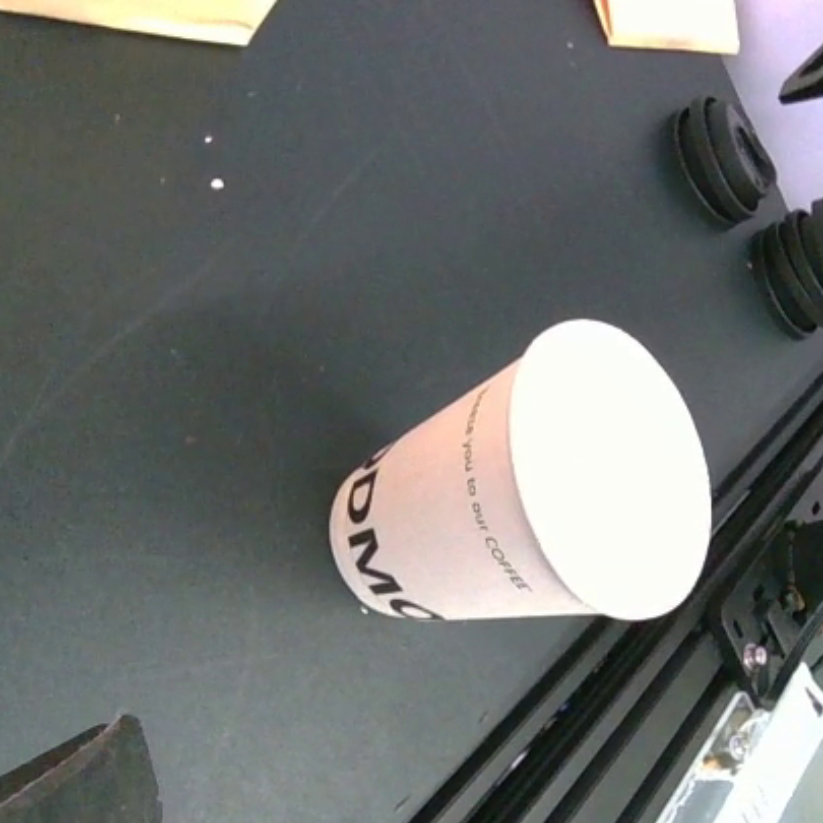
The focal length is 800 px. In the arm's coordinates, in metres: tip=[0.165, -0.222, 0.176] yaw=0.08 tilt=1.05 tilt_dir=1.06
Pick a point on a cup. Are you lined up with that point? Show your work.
Cup: at (480, 509)
Where the gripper would land, going straight down: (69, 773)
Error right in the image ≈ 0.064 m
Error up in the image ≈ 0.067 m
Image right, in the arm's axes = (cos(yaw), sin(yaw)) = (cos(0.08), sin(0.08)) = (0.997, 0.080)
Image up, in the arm's axes = (-sin(yaw), cos(yaw)) = (-0.080, 0.997)
Move = error right * image right + error up * image up = 0.064 * (0.997, 0.080) + 0.067 * (-0.080, 0.997) = (0.058, 0.072) m
New position = tip + move = (0.165, -0.222) + (0.058, 0.072) = (0.223, -0.150) m
Length of the move = sqrt(0.058^2 + 0.072^2) = 0.092 m
Lined up (within 0.02 m)? 0.092 >= 0.02, so no
